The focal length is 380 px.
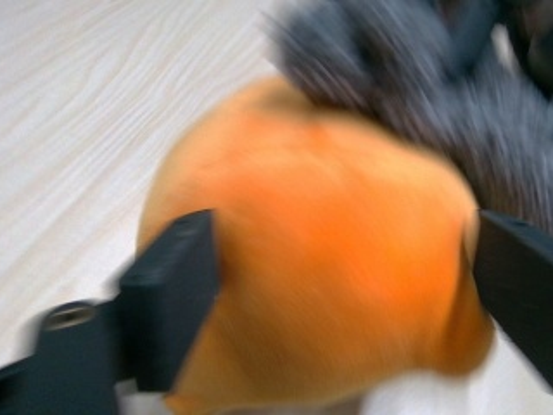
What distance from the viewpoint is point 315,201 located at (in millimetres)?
86

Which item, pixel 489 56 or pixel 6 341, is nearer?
pixel 489 56

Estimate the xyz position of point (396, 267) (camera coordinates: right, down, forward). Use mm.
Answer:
(28, 14, 85)

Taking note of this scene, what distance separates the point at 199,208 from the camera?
9.2 centimetres

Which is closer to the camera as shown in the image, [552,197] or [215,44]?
[552,197]

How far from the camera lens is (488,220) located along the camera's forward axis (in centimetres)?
8.4

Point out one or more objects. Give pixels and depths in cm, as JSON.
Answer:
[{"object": "grey sock", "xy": [464, 130], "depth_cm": 10.8}]

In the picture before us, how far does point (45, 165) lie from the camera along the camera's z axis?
0.800ft

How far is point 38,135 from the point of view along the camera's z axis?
0.861 feet

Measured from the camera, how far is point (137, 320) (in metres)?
0.06

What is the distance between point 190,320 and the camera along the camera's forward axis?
74 millimetres

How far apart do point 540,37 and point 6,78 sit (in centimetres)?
44.9

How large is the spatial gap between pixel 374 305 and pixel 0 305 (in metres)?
0.18

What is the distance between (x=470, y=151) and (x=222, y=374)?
94 millimetres

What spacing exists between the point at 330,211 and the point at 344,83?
0.04m

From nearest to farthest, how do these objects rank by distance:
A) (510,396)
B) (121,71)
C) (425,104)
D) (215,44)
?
(425,104) < (510,396) < (121,71) < (215,44)

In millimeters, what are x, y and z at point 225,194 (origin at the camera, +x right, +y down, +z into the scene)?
(-12, -3, 91)

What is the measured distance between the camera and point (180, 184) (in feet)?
0.32
